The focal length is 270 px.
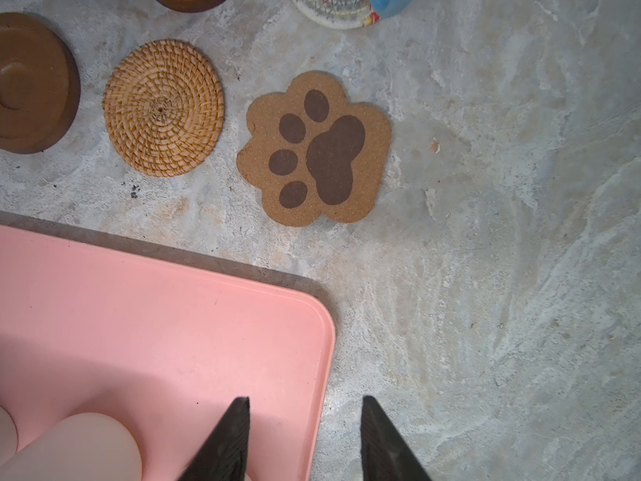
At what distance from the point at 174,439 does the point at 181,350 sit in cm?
7.7

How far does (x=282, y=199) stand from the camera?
0.743 feet

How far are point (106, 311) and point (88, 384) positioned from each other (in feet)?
0.221

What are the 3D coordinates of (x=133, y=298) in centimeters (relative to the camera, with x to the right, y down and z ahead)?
(-16.9, 4.9, 22.7)

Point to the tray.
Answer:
(94, 312)

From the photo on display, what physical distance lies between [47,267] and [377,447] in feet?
1.018

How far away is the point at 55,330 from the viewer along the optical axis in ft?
0.740

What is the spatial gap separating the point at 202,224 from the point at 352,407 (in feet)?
0.653

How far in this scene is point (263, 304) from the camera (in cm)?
22.7

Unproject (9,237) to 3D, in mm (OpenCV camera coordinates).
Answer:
(-288, -4, 226)

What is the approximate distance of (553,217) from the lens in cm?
23.5

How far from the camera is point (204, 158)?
229 mm

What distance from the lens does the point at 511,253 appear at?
23.4cm

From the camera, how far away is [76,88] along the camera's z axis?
0.757 ft

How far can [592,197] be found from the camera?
0.773 ft
